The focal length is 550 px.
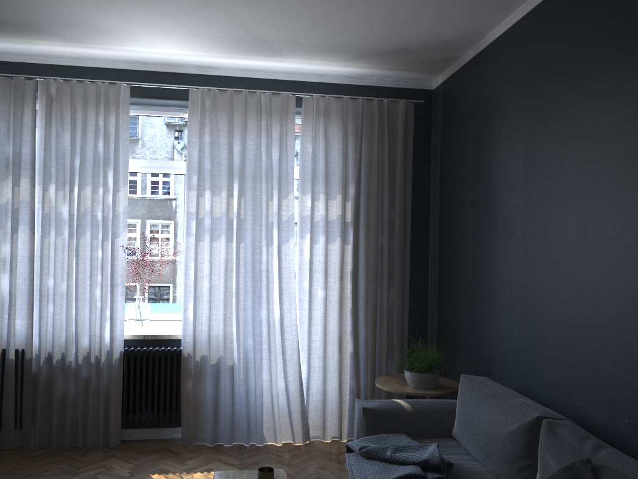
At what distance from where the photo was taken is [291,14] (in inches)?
136

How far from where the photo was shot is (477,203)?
387cm

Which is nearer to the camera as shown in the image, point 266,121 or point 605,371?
point 605,371

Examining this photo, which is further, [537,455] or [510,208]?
[510,208]

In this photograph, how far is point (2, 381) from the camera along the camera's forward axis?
4125 mm

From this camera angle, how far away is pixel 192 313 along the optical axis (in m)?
4.31

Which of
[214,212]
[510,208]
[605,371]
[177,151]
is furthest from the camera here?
[177,151]

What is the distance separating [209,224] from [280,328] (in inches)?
38.9

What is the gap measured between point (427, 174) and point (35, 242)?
3.18m

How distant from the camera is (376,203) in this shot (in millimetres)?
4488

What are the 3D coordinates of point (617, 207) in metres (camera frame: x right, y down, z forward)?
(1.32, -0.18, 2.44)

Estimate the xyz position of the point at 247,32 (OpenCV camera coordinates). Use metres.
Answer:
(-0.49, -1.47, 3.75)

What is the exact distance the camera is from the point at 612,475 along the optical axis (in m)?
1.98

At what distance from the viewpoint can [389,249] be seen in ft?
14.8

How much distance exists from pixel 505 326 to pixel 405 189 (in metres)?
1.55

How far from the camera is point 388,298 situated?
4.49 m

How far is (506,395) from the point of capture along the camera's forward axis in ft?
9.58

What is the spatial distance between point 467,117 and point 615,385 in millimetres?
2270

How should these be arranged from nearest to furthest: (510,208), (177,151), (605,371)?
1. (605,371)
2. (510,208)
3. (177,151)

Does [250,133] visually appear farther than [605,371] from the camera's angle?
Yes

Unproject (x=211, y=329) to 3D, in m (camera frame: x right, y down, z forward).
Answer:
(-0.84, 0.63, 4.29)

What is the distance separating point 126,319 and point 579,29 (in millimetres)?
3841

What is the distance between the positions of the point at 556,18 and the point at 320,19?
4.59 ft
